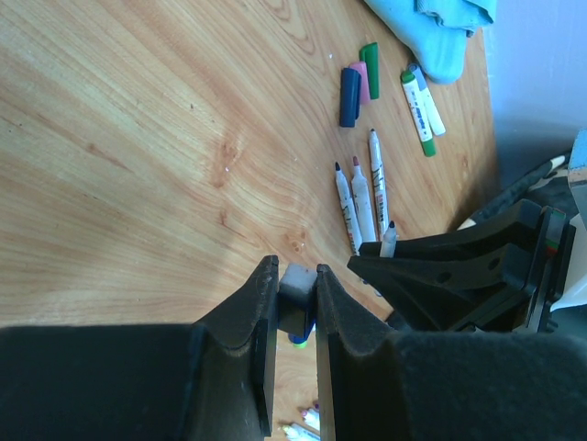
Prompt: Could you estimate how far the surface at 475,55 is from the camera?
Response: 51.1 cm

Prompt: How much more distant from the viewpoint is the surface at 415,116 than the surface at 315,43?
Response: 13.9 cm

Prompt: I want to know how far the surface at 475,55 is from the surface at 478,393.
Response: 59.5 cm

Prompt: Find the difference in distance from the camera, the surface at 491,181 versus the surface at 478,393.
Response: 73.4 cm

